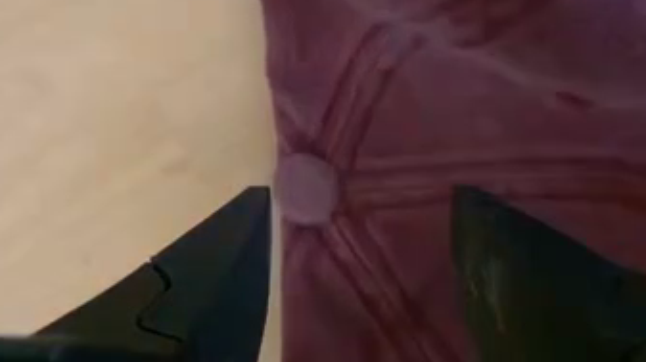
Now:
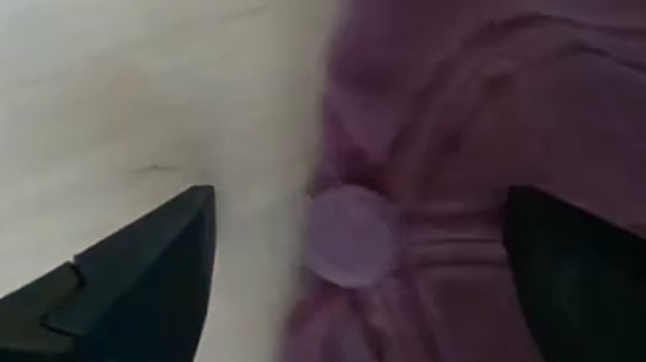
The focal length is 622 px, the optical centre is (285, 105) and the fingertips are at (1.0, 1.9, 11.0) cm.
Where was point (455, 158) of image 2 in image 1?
[370, 128]
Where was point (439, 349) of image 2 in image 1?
[395, 273]
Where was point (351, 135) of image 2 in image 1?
[295, 121]
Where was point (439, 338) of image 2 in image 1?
[393, 265]
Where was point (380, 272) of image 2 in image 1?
[327, 213]
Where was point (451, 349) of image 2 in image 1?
[403, 273]
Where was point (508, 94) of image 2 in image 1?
[397, 79]
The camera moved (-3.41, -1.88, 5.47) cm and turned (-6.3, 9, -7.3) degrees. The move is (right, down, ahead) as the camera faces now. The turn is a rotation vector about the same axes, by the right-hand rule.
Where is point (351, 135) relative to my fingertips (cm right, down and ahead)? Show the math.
Same point in image 1: (295, 121)
Lens distortion: small
With the camera's turn undone = (295, 121) rotated by (6.3, -9, 7.3) degrees = (199, 47)
Disparity in x = 199 - 351 = -152 px
Pixels from centre = 199 - 285 = -86 px
Depth = (focal length × move right - pixels from centre × move ahead) / disparity = (622 × (-3.41) - (-86) × 5.47) / (-152) = (-2121.02 - (-470.42)) / (-152) = -1650.6 / (-152) = 10.9 cm
Right of the camera = (x - centre x) × depth / focal length = (351 - 285) × 10.9 / 622 = 1.2 cm
Down from the camera = (y - centre y) × depth / focal length = (135 - 105) × 10.9 / 622 = 0.5 cm
Offset = (right, down, depth) - fingertips = (1.2, 0.5, 10.9) - (1.0, 1.9, 11.0) = (0.2, -1.4, -0.1) cm
Would closing now pinch that exact spot? maybe
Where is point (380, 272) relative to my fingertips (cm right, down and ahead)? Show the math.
Same point in image 1: (327, 213)
Lens distortion: small
With the camera's turn undone = (327, 213) rotated by (6.3, -9, 7.3) degrees = (220, 142)
Disparity in x = 220 - 380 = -160 px
Pixels from centre = 220 - 285 = -65 px
Depth = (focal length × move right - pixels from centre × move ahead) / disparity = (622 × (-3.41) - (-65) × 5.47) / (-160) = (-2121.02 - (-355.55)) / (-160) = -1765.47 / (-160) = 11.0 cm
Right of the camera = (x - centre x) × depth / focal length = (380 - 285) × 11.0 / 622 = 1.7 cm
Down from the camera = (y - centre y) × depth / focal length = (272 - 105) × 11.0 / 622 = 3.0 cm
Offset = (right, down, depth) - fingertips = (1.7, 3.0, 11.0) - (1.0, 1.9, 11.0) = (0.7, 1.1, 0.0) cm
Would closing now pinch that exact spot? maybe
